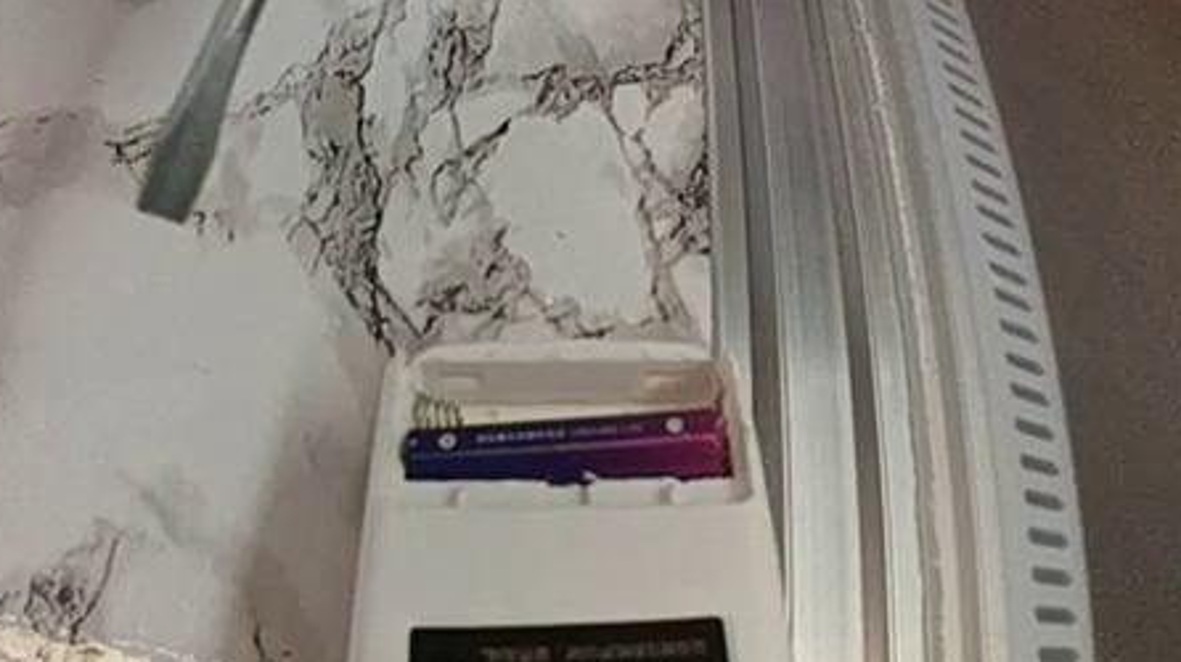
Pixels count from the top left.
1. Estimate the offset from the camera to the dark blue-black battery in centimeters, expressed along x right, y down, z forward.
(0.0, 1.3, 12.0)
